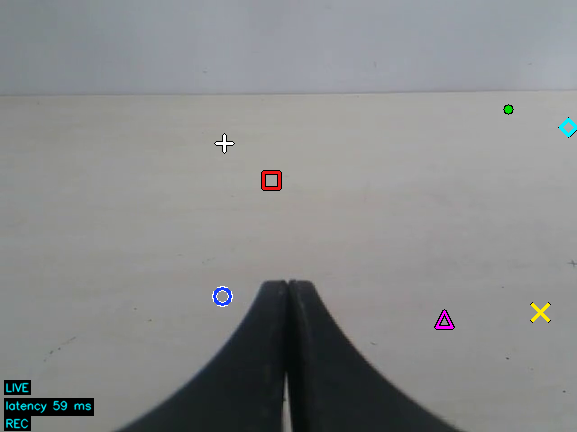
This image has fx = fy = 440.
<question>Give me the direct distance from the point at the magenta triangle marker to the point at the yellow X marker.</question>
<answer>3.0 inches</answer>
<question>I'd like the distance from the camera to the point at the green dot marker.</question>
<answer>25.8 inches</answer>
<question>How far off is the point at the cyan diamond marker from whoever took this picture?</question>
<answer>24.0 inches</answer>
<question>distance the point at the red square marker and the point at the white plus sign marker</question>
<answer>3.9 inches</answer>
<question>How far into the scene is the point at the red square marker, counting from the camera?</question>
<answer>19.1 inches</answer>
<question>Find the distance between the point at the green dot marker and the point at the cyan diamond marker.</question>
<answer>3.2 inches</answer>
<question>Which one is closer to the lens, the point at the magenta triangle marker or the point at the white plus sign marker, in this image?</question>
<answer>The point at the magenta triangle marker</answer>
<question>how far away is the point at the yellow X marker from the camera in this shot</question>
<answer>13.6 inches</answer>
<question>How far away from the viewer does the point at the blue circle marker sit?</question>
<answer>13.7 inches</answer>
